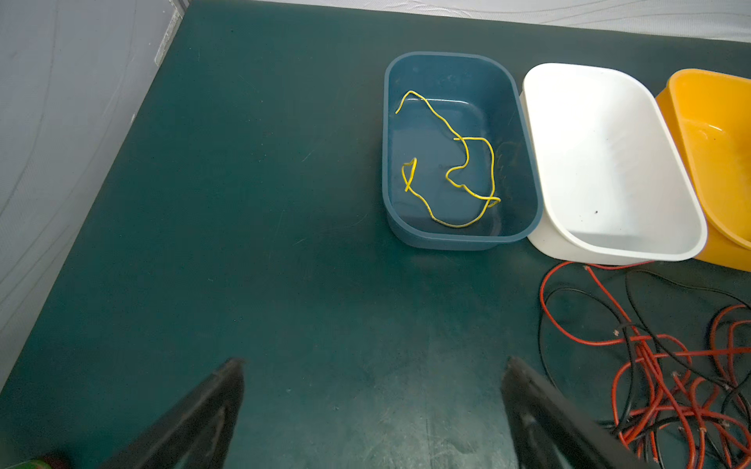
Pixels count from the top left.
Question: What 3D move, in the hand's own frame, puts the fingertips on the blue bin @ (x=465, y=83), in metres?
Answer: 0.139 metres right / 0.089 metres up / 0.353 metres forward

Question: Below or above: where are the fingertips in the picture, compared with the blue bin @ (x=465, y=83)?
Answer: below

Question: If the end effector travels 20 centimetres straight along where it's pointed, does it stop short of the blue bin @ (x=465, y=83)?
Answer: yes

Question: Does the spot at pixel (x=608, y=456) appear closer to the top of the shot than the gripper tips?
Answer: no

